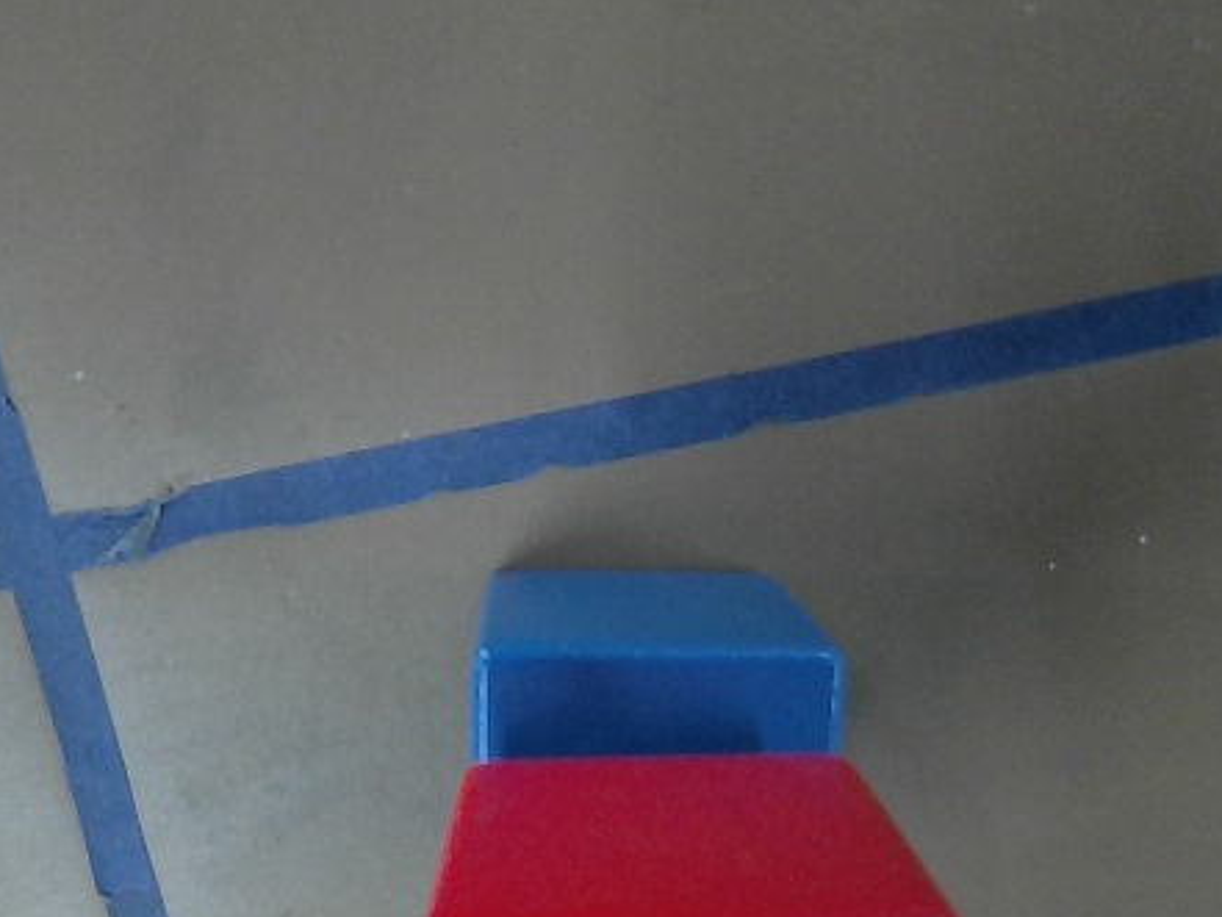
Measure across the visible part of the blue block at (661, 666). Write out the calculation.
Real size ≈ 4.8 cm
Edge pixels: (475, 666), (843, 666)
Apparent size = 843 - 475 = 368 px
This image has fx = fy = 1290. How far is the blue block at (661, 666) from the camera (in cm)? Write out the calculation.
Depth = focal length × real size / apparent size = 1290 × 4.8 / 368 = 16.8 cm
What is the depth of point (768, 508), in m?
0.214
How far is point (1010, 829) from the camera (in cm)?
22.9
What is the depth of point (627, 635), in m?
0.175
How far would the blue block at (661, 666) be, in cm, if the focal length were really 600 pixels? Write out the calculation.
Depth = focal length × real size / apparent size = 600 × 4.8 / 368 = 7.8 cm
